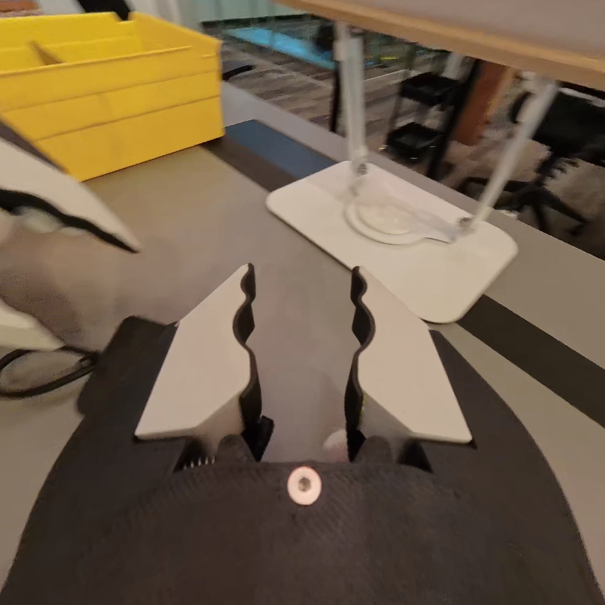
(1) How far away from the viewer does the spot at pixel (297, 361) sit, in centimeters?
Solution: That's 19.3 centimeters.
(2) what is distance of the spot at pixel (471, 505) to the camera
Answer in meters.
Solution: That's 0.048 meters.
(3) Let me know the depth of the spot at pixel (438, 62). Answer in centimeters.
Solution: About 352.1 centimeters.
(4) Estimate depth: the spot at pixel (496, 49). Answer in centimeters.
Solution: Around 13.0 centimeters.
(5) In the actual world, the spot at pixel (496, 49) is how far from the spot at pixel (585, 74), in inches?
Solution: Estimated: 1.6 inches.
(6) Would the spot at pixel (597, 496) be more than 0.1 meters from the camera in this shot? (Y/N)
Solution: Y
